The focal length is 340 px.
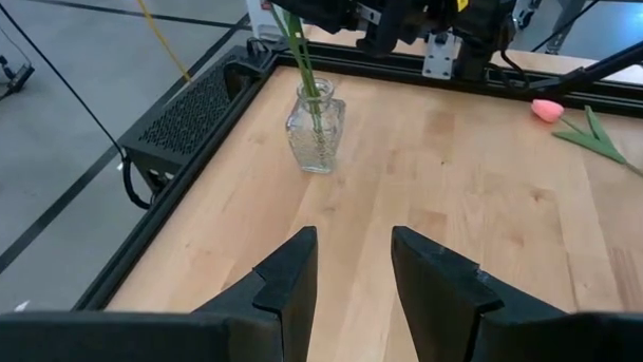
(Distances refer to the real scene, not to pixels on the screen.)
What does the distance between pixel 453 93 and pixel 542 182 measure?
227 mm

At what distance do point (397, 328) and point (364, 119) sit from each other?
0.342 m

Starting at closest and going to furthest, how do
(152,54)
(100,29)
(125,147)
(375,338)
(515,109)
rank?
(375,338), (515,109), (125,147), (152,54), (100,29)

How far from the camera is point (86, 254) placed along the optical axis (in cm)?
144.1

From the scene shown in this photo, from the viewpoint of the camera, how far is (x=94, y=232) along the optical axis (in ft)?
4.965

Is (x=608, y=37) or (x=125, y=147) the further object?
(x=608, y=37)

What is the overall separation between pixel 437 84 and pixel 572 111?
23.0 cm

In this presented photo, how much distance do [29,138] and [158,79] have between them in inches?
32.07

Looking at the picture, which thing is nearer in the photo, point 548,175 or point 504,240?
point 504,240

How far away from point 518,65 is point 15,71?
120.02 inches

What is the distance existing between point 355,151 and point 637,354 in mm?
497

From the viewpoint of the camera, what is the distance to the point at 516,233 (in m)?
0.423

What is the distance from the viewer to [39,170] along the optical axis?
1787 millimetres

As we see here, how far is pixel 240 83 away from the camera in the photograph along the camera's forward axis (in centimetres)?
64.4

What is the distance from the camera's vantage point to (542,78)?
60.2 cm

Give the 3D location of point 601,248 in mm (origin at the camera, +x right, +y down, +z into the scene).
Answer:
(340, 82, 406)

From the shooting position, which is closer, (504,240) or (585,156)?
(504,240)

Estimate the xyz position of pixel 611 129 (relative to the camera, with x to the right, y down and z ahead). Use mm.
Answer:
(472, -84, 548)

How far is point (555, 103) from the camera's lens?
0.556m

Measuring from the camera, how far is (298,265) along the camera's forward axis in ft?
0.256

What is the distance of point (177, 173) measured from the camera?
1.567 feet

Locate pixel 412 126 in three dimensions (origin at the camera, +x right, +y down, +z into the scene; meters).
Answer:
(0.150, -0.090, 0.564)

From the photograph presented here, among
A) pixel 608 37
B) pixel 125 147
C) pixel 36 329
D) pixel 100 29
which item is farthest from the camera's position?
pixel 100 29
